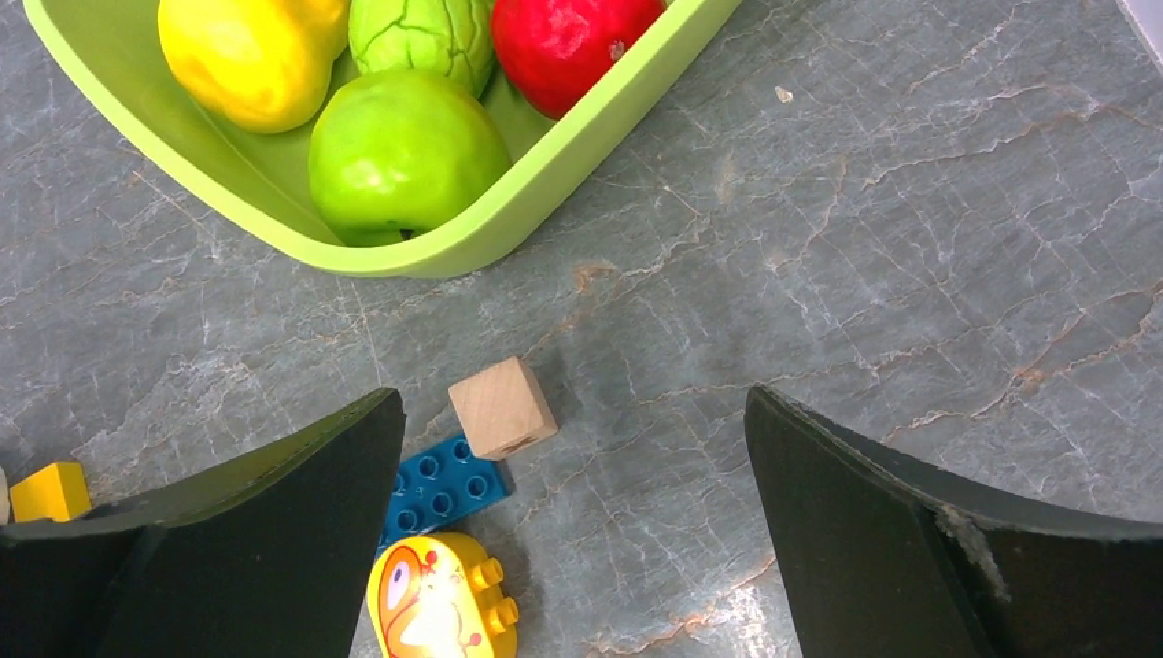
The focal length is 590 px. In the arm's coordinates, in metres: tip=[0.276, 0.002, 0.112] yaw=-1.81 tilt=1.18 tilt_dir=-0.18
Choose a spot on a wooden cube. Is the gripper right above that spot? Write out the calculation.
Wooden cube: pixel (498, 398)
Where the gripper would land: (614, 441)
Error right in the image ≈ -0.042 m
Error up in the image ≈ 0.015 m
Image right, in the arm's axes = (cos(yaw), sin(yaw)) = (cos(-1.81), sin(-1.81)) = (-0.237, -0.972)
Image up, in the arm's axes = (-sin(yaw), cos(yaw)) = (0.972, -0.237)
Move = error right × image right + error up × image up = -0.042 × (-0.237, -0.972) + 0.015 × (0.972, -0.237) = (0.025, 0.037) m
Goal = tip + move = (0.276, 0.002) + (0.025, 0.037) = (0.301, 0.039) m
Length of the move = √(0.025² + 0.037²) = 0.045 m
Lined up (within 0.02 m)? 0.045 ≥ 0.02, so no
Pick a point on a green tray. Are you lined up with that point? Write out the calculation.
Green tray: pixel (126, 81)
Where the gripper would land: (614, 441)
Error right in the image ≈ -0.203 m
Error up in the image ≈ 0.153 m
Image right, in the arm's axes = (cos(yaw), sin(yaw)) = (cos(-1.81), sin(-1.81)) = (-0.237, -0.972)
Image up, in the arm's axes = (-sin(yaw), cos(yaw)) = (0.972, -0.237)
Move = error right × image right + error up × image up = -0.203 × (-0.237, -0.972) + 0.153 × (0.972, -0.237) = (0.197, 0.161) m
Goal = tip + move = (0.276, 0.002) + (0.197, 0.161) = (0.473, 0.163) m
Length of the move = √(0.197² + 0.161²) = 0.254 m
Lined up (within 0.02 m)? 0.254 ≥ 0.02, so no
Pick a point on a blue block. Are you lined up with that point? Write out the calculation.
Blue block: pixel (450, 483)
Where the gripper would land: (614, 441)
Error right in the image ≈ -0.067 m
Error up in the image ≈ -0.016 m
Image right, in the arm's axes = (cos(yaw), sin(yaw)) = (cos(-1.81), sin(-1.81)) = (-0.237, -0.972)
Image up, in the arm's axes = (-sin(yaw), cos(yaw)) = (0.972, -0.237)
Move = error right × image right + error up × image up = -0.067 × (-0.237, -0.972) + (-0.016) × (0.972, -0.237) = (0.000, 0.069) m
Goal = tip + move = (0.276, 0.002) + (0.000, 0.069) = (0.276, 0.071) m
Length of the move = √(0.000² + 0.069²) = 0.069 m
Lined up (within 0.02 m)? 0.069 ≥ 0.02, so no
